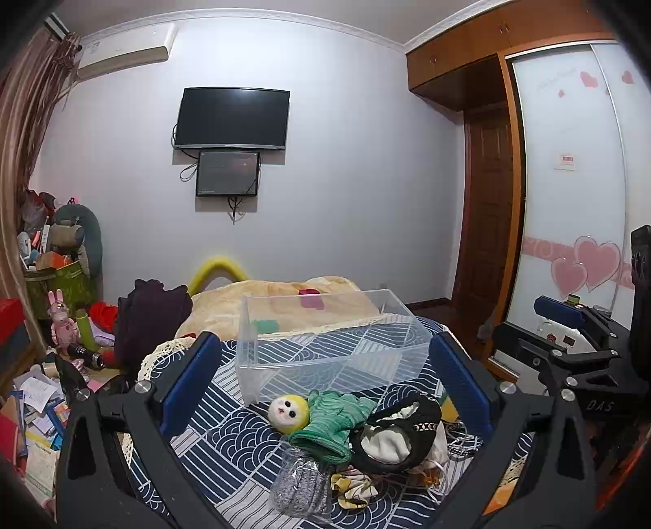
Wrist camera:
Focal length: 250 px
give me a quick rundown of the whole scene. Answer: it's a bedroom with a blue and white patterned cover in front, holding an empty clear bin and a small pile of cloth items next to a round yellow and white face toy. two dark screens hang on the white wall, and a white sliding door with pink hearts is on the right. the left side is cluttered with papers, bags and a pink bunny toy.
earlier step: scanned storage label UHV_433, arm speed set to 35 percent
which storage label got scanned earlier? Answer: the label scanned earlier was UHV_433.
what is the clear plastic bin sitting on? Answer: it's sitting on the blue and white patterned cover.
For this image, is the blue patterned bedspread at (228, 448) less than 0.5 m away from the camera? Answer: Yep.
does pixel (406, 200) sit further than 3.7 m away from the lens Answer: Nope.
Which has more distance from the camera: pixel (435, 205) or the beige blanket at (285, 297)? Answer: Pixel (435, 205).
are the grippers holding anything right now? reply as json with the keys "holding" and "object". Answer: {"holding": false, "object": null}
